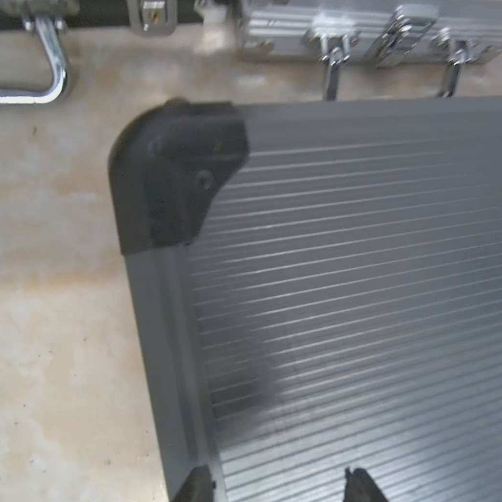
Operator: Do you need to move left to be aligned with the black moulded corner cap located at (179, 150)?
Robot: Yes
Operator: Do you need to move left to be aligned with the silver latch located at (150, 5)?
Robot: Yes
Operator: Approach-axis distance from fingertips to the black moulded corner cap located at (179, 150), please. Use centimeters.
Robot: 5.3 centimeters
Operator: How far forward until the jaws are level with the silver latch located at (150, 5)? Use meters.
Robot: 0.154 meters
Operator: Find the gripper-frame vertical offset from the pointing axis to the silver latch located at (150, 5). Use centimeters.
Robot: 13.4 centimeters up
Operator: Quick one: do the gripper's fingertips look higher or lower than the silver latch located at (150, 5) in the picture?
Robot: Lower
